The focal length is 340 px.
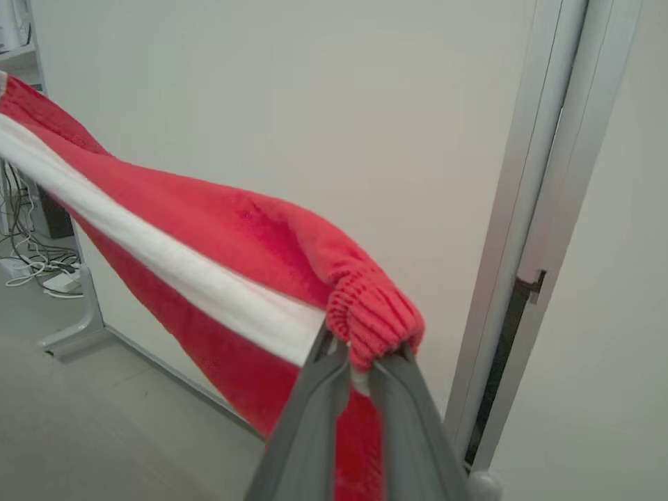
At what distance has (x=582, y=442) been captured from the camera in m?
0.286

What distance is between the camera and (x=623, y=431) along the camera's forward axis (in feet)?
0.919

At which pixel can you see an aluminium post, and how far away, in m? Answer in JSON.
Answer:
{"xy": [535, 175], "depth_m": 0.286}

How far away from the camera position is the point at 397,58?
0.325 meters

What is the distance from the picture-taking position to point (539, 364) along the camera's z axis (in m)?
0.292

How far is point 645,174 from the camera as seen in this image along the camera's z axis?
24.9cm

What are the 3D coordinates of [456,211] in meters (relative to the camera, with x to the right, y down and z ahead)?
(0.116, -0.037, 0.320)

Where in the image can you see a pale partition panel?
(326, 104)

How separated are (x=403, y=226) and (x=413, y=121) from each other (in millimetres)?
103

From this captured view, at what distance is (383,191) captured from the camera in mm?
356

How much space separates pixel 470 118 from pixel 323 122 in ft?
0.513

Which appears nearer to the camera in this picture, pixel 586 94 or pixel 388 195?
pixel 586 94

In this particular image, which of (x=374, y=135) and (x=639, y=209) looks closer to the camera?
(x=639, y=209)

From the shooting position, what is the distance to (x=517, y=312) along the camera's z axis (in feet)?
0.982

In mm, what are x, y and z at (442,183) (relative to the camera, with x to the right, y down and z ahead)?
(103, -64, 323)

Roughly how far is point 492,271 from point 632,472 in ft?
0.695

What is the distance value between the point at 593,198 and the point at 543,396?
0.585ft

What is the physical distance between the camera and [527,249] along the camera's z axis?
10.85 inches
